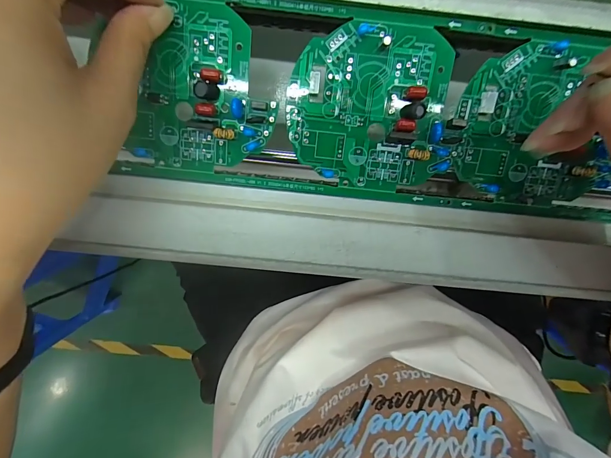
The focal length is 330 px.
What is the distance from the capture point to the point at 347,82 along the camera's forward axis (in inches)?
6.94

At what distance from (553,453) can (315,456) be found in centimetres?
13.1

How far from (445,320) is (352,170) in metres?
0.17

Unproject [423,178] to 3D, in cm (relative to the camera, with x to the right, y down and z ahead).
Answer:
(6.8, -2.9, 19.0)

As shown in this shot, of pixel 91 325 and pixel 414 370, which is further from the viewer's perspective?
pixel 91 325

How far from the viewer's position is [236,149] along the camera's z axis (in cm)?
18.8

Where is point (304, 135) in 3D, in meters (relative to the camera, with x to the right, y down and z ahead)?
(0.000, -0.052, 0.185)

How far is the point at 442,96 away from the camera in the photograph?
6.99 inches

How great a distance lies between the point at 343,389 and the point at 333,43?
8.30 inches

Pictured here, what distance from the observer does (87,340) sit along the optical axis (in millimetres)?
1051

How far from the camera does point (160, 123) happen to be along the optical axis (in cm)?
18.3

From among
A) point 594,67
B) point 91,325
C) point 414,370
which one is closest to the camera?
point 594,67

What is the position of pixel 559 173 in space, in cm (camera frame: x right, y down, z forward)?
(14.5, -3.2, 18.9)

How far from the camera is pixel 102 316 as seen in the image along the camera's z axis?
104.4 cm

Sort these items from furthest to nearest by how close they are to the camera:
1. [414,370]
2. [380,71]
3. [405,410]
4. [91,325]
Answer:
[91,325]
[414,370]
[405,410]
[380,71]

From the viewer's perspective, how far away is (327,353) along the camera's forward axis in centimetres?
25.2

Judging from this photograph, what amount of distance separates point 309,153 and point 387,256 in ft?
0.25

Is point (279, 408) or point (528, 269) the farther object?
point (279, 408)

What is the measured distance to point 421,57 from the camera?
17.2 centimetres

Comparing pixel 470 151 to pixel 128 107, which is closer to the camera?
pixel 128 107

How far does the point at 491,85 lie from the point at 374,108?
0.208 feet

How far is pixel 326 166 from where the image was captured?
0.620 feet

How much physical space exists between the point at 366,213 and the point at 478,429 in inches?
5.65
